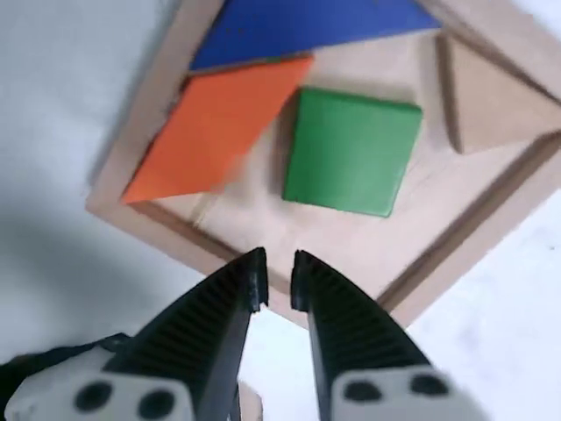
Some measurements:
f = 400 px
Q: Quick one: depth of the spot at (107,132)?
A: Looks like 0.131 m.
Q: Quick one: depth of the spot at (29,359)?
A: Looks like 0.178 m.
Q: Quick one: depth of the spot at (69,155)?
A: Looks like 0.135 m.
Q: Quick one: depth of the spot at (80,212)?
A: Looks like 0.145 m.
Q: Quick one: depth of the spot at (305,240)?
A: Looks like 0.146 m.
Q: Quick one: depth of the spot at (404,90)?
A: Looks like 0.121 m.
